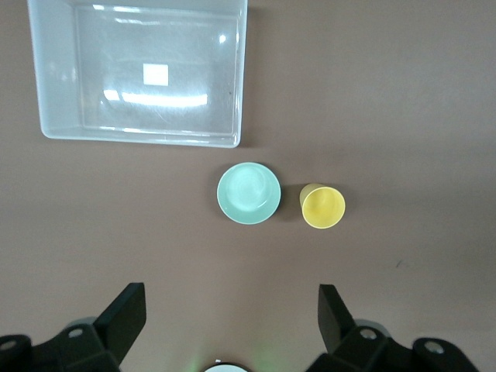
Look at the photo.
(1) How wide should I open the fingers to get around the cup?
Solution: Something like 0.082 m.
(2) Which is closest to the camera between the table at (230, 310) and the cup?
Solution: the cup
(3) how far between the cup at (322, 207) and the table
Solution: Approximately 0.312 m.
